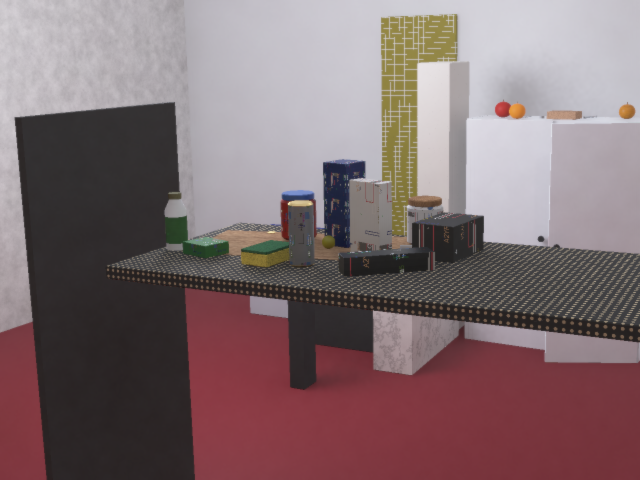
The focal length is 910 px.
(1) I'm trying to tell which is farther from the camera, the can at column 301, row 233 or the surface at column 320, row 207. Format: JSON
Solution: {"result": "surface at column 320, row 207"}
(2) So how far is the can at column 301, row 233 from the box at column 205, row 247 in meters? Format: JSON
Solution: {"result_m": 0.24}
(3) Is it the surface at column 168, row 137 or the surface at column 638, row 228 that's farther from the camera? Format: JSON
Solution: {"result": "surface at column 638, row 228"}
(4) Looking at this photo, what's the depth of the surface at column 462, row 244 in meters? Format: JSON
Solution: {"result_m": 1.93}
